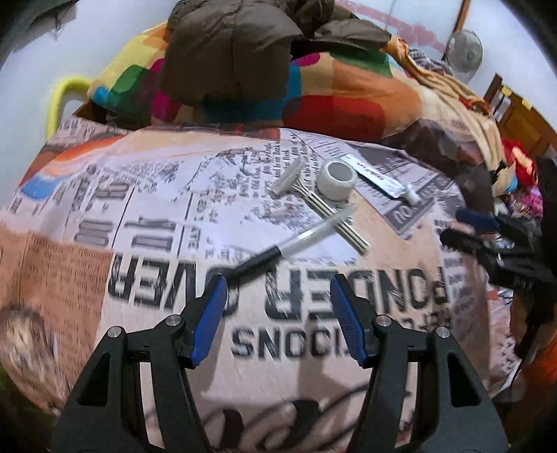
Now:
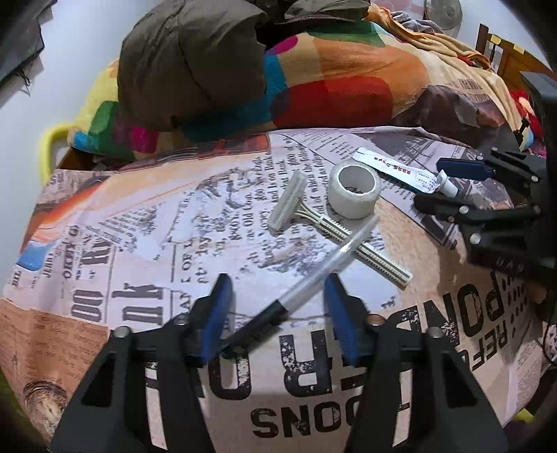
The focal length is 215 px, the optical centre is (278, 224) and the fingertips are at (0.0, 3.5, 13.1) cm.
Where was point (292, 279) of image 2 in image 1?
[282, 230]
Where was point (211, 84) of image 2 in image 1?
[246, 78]
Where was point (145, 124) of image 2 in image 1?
[173, 96]
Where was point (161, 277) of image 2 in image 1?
[176, 214]
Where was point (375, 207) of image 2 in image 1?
[350, 196]
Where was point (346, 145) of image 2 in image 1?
[338, 150]
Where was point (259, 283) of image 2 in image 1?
[257, 229]
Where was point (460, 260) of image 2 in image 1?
[411, 248]
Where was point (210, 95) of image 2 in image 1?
[240, 87]
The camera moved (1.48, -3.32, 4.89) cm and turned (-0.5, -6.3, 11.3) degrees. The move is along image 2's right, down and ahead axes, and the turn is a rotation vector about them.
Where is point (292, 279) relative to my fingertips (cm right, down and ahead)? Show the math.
In image 1: (282, 230)
Lens distortion: small
With the camera's turn undone = (282, 230) rotated by (0.5, 6.3, -11.3) degrees = (307, 225)
Shift in y = 225 - 279 = -54 px
Pixels from centre = 225 - 224 = 1 px
Depth = (focal length * move down - pixels from centre * move ahead) / shift = (215 * (-3.32) - 1 * 4.89) / (-54) = (-713.8 - 4.89) / (-54) = -718.69 / (-54) = 13.3 cm
Right of the camera = (x - centre x) * depth / focal length = (292 - 278) * 13.3 / 215 = 0.9 cm
Down from the camera = (y - centre y) * depth / focal length = (279 - 224) * 13.3 / 215 = 3.4 cm
Offset = (right, down, depth) - fingertips = (0.9, 3.4, 13.3) - (0.0, 3.5, 13.1) = (0.9, -0.1, 0.2) cm
Between the fingers? yes
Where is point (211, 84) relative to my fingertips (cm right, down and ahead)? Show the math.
In image 1: (246, 78)
Lens distortion: noticeable, but triangulation still works here
With the camera's turn undone = (246, 78) rotated by (0.5, 6.3, -11.3) degrees = (242, 85)
Shift in x = 242 - 211 = 31 px
Pixels from centre = 242 - 278 = -36 px
Depth = (focal length * move right - pixels from centre * move ahead) / shift = (215 * 1.48 - (-36) * 4.89) / 31 = (318.2 - (-176.04)) / 31 = 494.24 / 31 = 15.9 cm
Right of the camera ≈ -6.2 cm
Down from the camera ≈ -12.9 cm
Offset = (right, down, depth) - fingertips = (-6.2, -12.9, 15.9) - (0.0, 3.5, 13.1) = (-6.2, -16.4, 2.8) cm
Between the fingers? no
